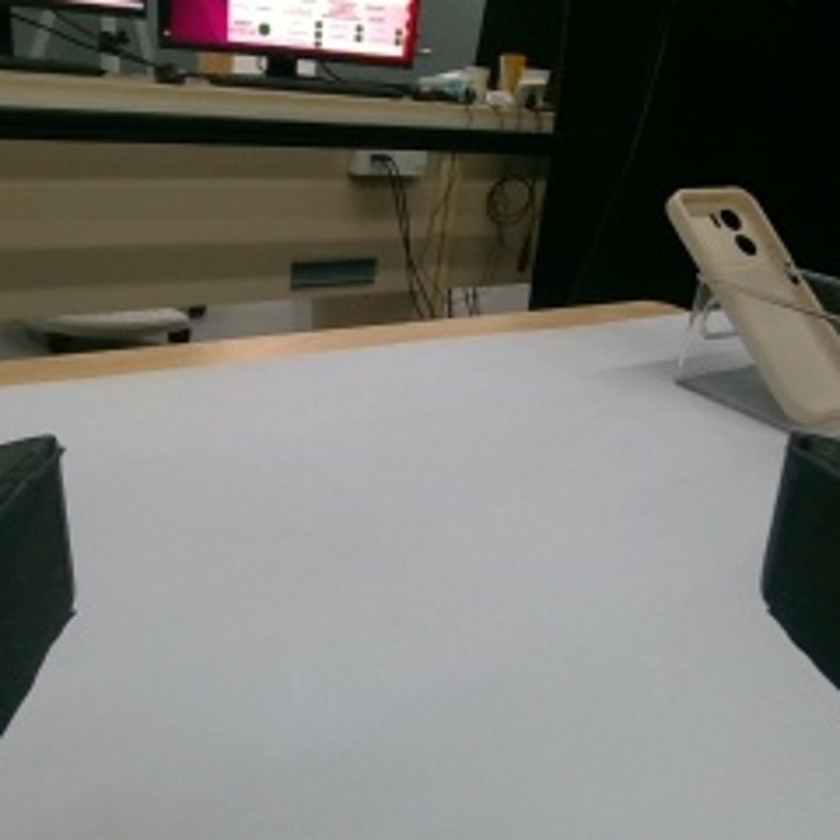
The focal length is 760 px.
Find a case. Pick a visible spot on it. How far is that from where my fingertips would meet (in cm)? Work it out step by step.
Where the fingertips would meet: pixel (403, 463), depth ≈ 11.2 cm
Case: pixel (768, 306), depth ≈ 47.2 cm
Forward = object depth − fingertip depth = 47.2 − 11.2 = 36.0 cm
Right of the fingertips ≈ 26.3 cm
Down from the fingertips ≈ -7.7 cm
Total distance = √(forward² + right² + down²) = √(36.0² + 26.3² + (-7.7)²) = 45.2 cm
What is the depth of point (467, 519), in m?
0.324
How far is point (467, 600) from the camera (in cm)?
27.1
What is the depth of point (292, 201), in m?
1.573
